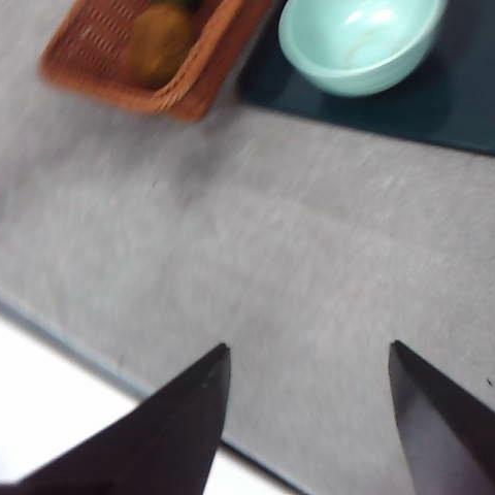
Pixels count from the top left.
1. Robot, is the brownish-yellow fruit under 20 centimeters from your finger tips?
no
2. Given the gripper's current pointing direction, how far ahead of the fingertips is the teal bowl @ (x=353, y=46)?
~33.2 centimeters
3. Move the jaws to point at the teal bowl: how far each way?
right: 3.9 centimeters, then up: 8.7 centimeters
